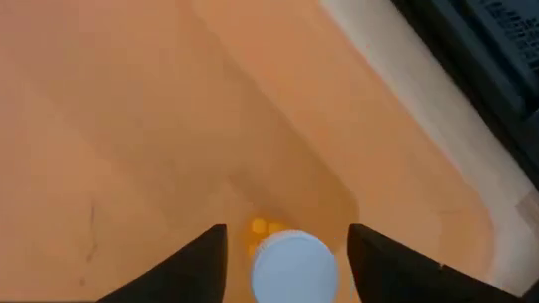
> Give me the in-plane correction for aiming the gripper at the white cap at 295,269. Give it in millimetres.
right: 1 mm, then down: 1 mm
